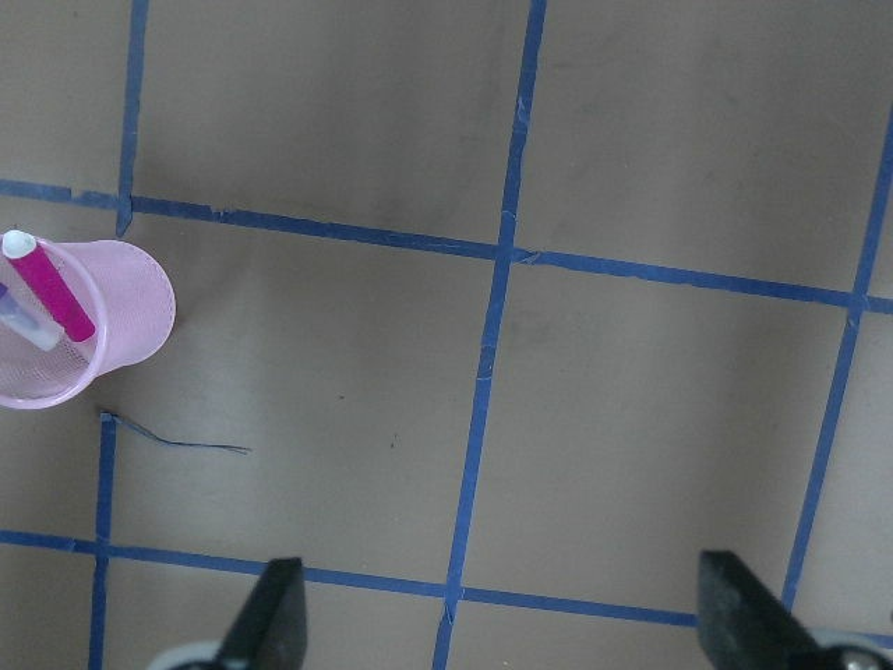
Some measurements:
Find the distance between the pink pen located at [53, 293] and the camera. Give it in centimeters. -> About 33.5 cm.
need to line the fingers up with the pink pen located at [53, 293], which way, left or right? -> I'd say left.
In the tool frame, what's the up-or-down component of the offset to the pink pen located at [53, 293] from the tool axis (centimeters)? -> Shift 5.9 cm up to line up.
